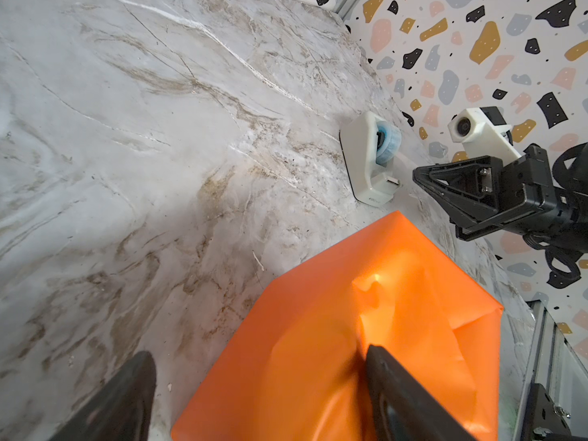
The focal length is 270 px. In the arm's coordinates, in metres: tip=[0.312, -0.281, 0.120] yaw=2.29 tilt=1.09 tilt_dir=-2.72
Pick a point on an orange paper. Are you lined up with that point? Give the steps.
Orange paper: at (380, 291)
Where the gripper would land, going straight down: (180, 373)
Offset right in the image ≈ 0.047 m
Offset up in the image ≈ 0.024 m
Image right, in the arm's axes = (cos(yaw), sin(yaw)) = (cos(2.29), sin(2.29)) = (-0.659, 0.752)
Image up, in the arm's axes = (-sin(yaw), cos(yaw)) = (-0.752, -0.659)
Move = offset right * image right + offset up * image up = 0.047 * (-0.659, 0.752) + 0.024 * (-0.752, -0.659) = (-0.049, 0.020) m
New position = tip + move = (0.312, -0.281) + (-0.049, 0.020) = (0.263, -0.261) m
Distance to move = sqrt((-0.049)^2 + 0.020^2) = 0.053 m
Lined up (within 0.02 m)? 0.053 >= 0.02, so no
